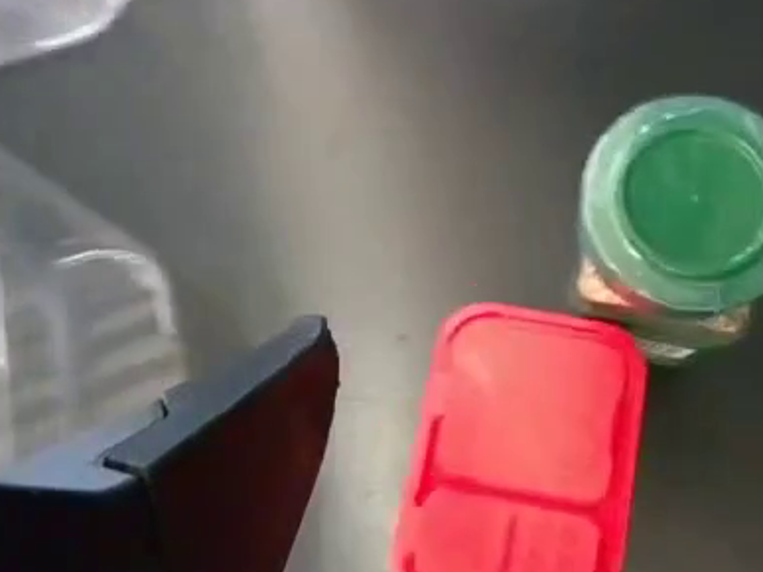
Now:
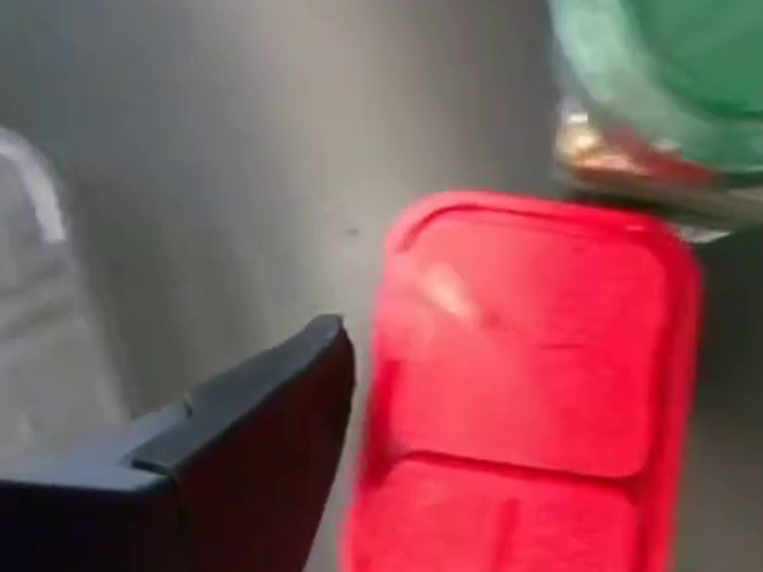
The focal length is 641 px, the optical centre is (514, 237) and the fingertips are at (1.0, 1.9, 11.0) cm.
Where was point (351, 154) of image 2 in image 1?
[405, 279]
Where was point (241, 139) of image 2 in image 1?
[319, 263]
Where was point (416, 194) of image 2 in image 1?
[458, 305]
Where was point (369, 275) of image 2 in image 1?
[415, 364]
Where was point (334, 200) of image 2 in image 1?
[388, 314]
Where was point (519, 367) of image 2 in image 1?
[525, 424]
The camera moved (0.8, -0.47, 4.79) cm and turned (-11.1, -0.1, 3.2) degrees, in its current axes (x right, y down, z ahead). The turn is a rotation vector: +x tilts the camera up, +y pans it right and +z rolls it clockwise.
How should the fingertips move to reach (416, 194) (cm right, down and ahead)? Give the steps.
Match in image 1: (458, 305)
Lens distortion: small
Corrected for the turn = (458, 305) rotated by (11.1, 0.1, -3.2) degrees = (460, 183)
Shift in x = 460 - 416 = 44 px
Pixels from centre = 460 - 514 = -54 px
Depth = (focal length * move right - pixels from centre * move ahead) / shift = (641 * 0.8 - (-54) * 4.79) / 44 = (512.8 - (-258.66)) / 44 = 771.46 / 44 = 17.5 cm
Right of the camera = (x - centre x) * depth / focal length = (416 - 514) * 17.5 / 641 = -2.7 cm
Down from the camera = (y - centre y) * depth / focal length = (194 - 237) * 17.5 / 641 = -1.2 cm
Offset = (right, down, depth) - fingertips = (-2.7, -1.2, 17.5) - (1.0, 1.9, 11.0) = (-3.7, -3.1, 6.5) cm
If I closed now, would that point be between the fingertips? no
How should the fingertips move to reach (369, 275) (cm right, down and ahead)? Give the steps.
Match in image 1: (415, 364)
Lens distortion: small
Corrected for the turn = (415, 364) rotated by (11.1, 0.1, -3.2) degrees = (422, 243)
Shift in x = 422 - 369 = 53 px
Pixels from centre = 422 - 514 = -92 px
Depth = (focal length * move right - pixels from centre * move ahead) / shift = (641 * 0.8 - (-92) * 4.79) / 53 = (512.8 - (-440.68)) / 53 = 953.48 / 53 = 18.0 cm
Right of the camera = (x - centre x) * depth / focal length = (369 - 514) * 18.0 / 641 = -4.1 cm
Down from the camera = (y - centre y) * depth / focal length = (275 - 237) * 18.0 / 641 = 1.1 cm
Offset = (right, down, depth) - fingertips = (-4.1, 1.1, 18.0) - (1.0, 1.9, 11.0) = (-5.1, -0.8, 7.0) cm
If I closed now, would that point be between the fingertips? no
